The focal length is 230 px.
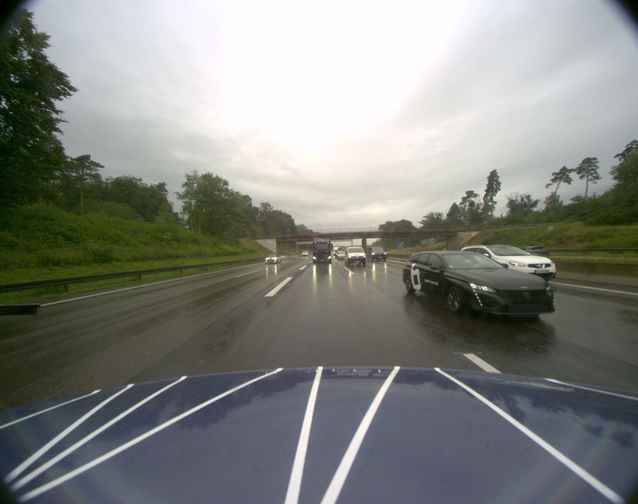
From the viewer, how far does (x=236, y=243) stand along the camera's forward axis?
43.1 m

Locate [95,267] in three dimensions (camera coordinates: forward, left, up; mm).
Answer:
(13933, 13495, -941)

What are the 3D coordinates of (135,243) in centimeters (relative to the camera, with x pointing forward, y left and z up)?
(2059, 1640, 73)

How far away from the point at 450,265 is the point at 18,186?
24262mm

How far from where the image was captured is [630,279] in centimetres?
757

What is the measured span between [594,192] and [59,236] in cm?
10139

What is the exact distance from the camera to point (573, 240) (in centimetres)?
3387

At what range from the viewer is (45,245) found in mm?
14475

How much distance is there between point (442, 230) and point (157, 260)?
200ft

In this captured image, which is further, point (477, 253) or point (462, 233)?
point (462, 233)

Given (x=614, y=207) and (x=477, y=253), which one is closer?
(x=477, y=253)

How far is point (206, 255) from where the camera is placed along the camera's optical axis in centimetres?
2783

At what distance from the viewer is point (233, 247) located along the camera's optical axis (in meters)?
38.4

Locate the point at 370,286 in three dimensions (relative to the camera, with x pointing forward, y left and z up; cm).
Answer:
(1006, -232, -155)

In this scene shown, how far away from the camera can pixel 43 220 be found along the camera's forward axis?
1692 centimetres

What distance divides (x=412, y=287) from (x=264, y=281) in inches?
336

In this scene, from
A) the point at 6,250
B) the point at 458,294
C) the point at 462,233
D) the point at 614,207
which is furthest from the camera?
the point at 462,233

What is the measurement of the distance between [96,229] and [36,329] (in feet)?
57.8

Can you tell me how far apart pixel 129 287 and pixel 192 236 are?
64.4 feet

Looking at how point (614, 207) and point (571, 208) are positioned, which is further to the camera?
point (571, 208)

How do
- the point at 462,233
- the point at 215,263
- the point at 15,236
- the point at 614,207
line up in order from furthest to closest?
the point at 462,233, the point at 614,207, the point at 215,263, the point at 15,236

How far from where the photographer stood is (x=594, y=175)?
69.1 meters

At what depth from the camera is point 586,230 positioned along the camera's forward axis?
3646 cm
